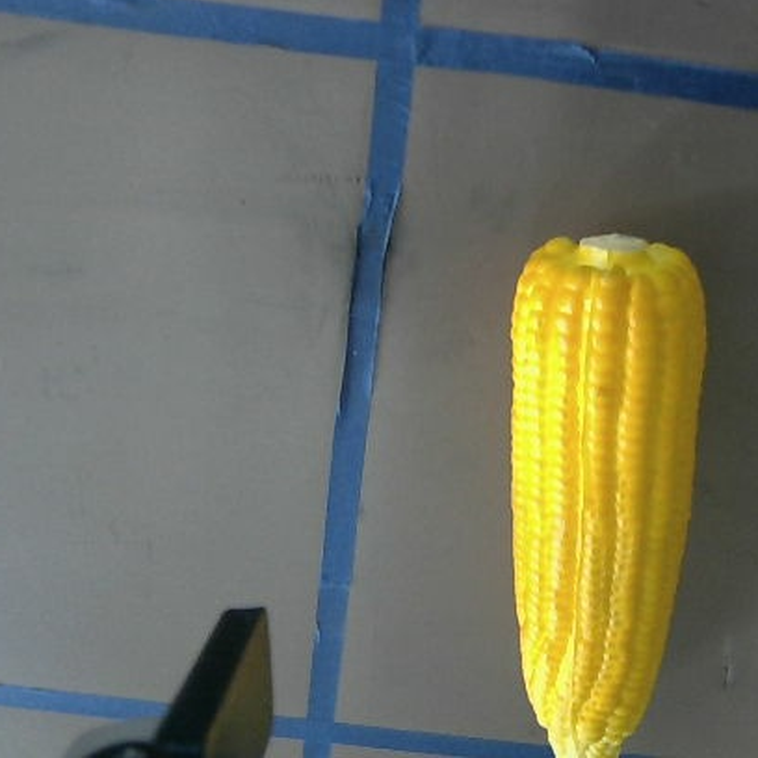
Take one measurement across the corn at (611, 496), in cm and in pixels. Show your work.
Physical size ≈ 4.9 cm
Edge pixels: (511, 496), (690, 496)
Size in the image = 690 − 511 = 179 px
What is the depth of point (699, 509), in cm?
27.6
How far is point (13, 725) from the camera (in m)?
0.306
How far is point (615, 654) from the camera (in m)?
0.242
